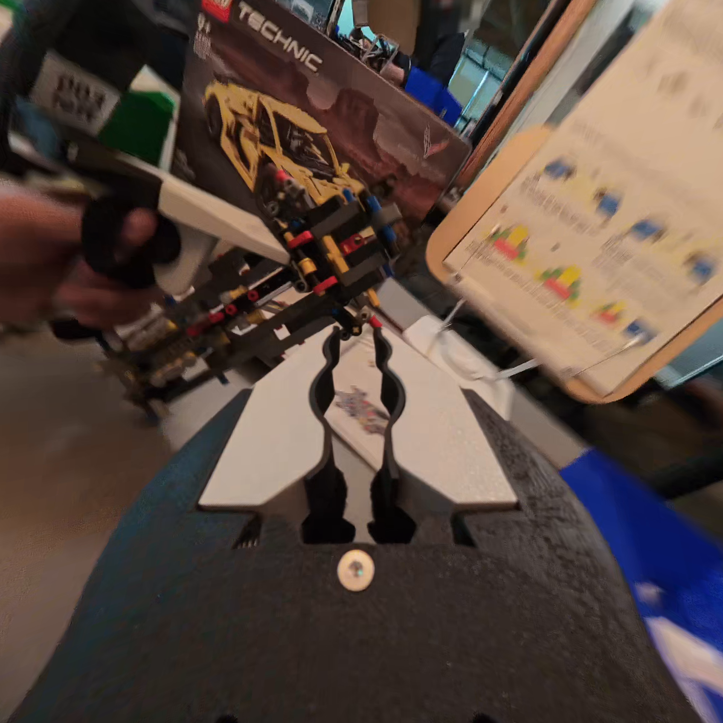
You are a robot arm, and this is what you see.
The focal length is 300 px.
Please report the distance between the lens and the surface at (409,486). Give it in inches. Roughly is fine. 3
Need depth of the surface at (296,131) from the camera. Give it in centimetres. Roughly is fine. 41
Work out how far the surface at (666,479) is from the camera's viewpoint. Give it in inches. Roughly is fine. 22
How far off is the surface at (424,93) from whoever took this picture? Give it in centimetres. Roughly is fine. 151
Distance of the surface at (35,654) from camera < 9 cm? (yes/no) No.
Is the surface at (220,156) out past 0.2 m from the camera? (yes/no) Yes.
